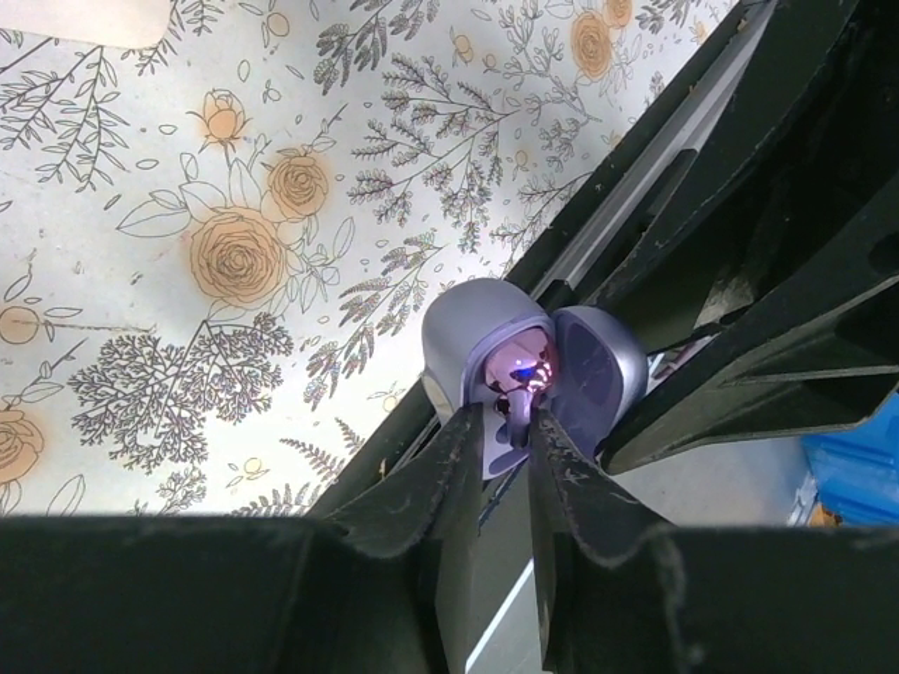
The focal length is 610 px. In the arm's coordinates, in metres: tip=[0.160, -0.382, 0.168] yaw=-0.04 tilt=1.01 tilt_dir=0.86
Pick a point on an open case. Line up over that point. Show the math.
Open case: at (469, 337)
Going straight down, the gripper lands at: (497, 418)
Error right in the image ≈ -0.013 m
Error up in the image ≈ 0.023 m
Image right, in the arm's axes = (cos(yaw), sin(yaw)) = (cos(-0.04), sin(-0.04)) = (0.999, -0.040)
Image up, in the arm's axes = (-sin(yaw), cos(yaw)) = (0.040, 0.999)
Move = error right * image right + error up * image up = -0.013 * (0.999, -0.040) + 0.023 * (0.040, 0.999) = (-0.012, 0.023) m
New position = tip + move = (0.160, -0.382) + (-0.012, 0.023) = (0.148, -0.359) m
Distance to move = sqrt((-0.012)^2 + 0.023^2) = 0.026 m
Already lined up (within 0.02 m)? 0.026 >= 0.02, so no
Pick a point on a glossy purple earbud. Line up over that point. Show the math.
Glossy purple earbud: at (520, 368)
Going straight down, the gripper lands at: (497, 418)
Error right in the image ≈ -0.003 m
Error up in the image ≈ 0.015 m
Image right, in the arm's axes = (cos(yaw), sin(yaw)) = (cos(-0.04), sin(-0.04)) = (0.999, -0.040)
Image up, in the arm's axes = (-sin(yaw), cos(yaw)) = (0.040, 0.999)
Move = error right * image right + error up * image up = -0.003 * (0.999, -0.040) + 0.015 * (0.040, 0.999) = (-0.002, 0.015) m
New position = tip + move = (0.160, -0.382) + (-0.002, 0.015) = (0.158, -0.367) m
Distance to move = sqrt((-0.002)^2 + 0.015^2) = 0.015 m
Already lined up (within 0.02 m)? 0.015 < 0.02, so yes
